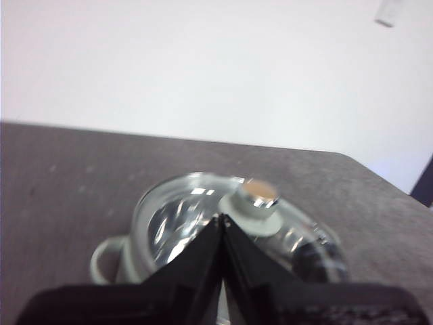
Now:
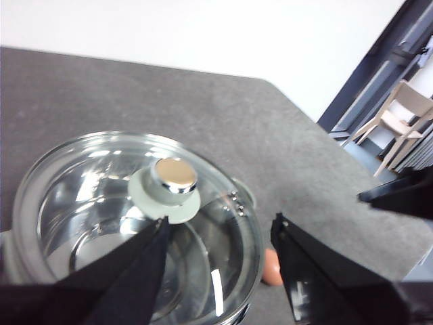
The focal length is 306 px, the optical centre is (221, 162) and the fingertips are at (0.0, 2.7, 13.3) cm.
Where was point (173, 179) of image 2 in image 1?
[258, 194]
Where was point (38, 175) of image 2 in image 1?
[147, 202]
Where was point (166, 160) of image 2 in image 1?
[251, 184]
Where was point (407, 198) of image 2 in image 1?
out of view
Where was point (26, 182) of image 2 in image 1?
[138, 207]
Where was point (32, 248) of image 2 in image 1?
[144, 249]
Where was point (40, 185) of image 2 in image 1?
[149, 209]
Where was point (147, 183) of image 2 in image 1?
[235, 201]
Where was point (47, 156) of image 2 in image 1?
[153, 188]
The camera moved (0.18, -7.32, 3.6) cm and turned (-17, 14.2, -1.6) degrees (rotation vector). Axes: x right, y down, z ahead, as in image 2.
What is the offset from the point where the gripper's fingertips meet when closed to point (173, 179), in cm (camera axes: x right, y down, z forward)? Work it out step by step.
Same point in image 1: (258, 194)
Lens distortion: small
Corrected for the turn = (258, 194) rotated by (17, -14.2, 1.6) degrees = (182, 102)
Parallax in y = 102 - 179 = -77 px
Pixels from centre = 102 - 162 = -60 px
Depth = (focal length * move down - pixels from centre * move ahead) / parallax = (306 * (-7.32) - (-60) * 3.6) / (-77) = (-2239.92 - (-216)) / (-77) = -2023.92 / (-77) = 26.3 cm
Right of the camera = (x - centre x) * depth / focal length = (173 - 221) * 26.3 / 306 = -4.1 cm
Down from the camera = (y - centre y) * depth / focal length = (179 - 162) * 26.3 / 306 = 1.5 cm
From the fingertips = (right, down, depth) - fingertips = (-4.1, 1.5, 26.3) - (0.0, 2.7, 13.3) = (-4.1, -1.2, 13.0) cm
Would closing now pinch that exact spot? no
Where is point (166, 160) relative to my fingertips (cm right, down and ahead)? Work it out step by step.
Same point in image 1: (251, 184)
Lens distortion: small
Corrected for the turn = (251, 184) rotated by (17, -14.2, 1.6) degrees = (175, 91)
Parallax in y = 91 - 160 = -69 px
Pixels from centre = 91 - 162 = -71 px
Depth = (focal length * move down - pixels from centre * move ahead) / parallax = (306 * (-7.32) - (-71) * 3.6) / (-69) = (-2239.92 - (-255.6)) / (-69) = -1984.32 / (-69) = 28.8 cm
Right of the camera = (x - centre x) * depth / focal length = (166 - 221) * 28.8 / 306 = -5.2 cm
Down from the camera = (y - centre y) * depth / focal length = (160 - 162) * 28.8 / 306 = -0.2 cm
From the fingertips = (right, down, depth) - fingertips = (-5.2, -0.2, 28.8) - (0.0, 2.7, 13.3) = (-5.2, -2.9, 15.5) cm
Would closing now pinch that exact spot? no
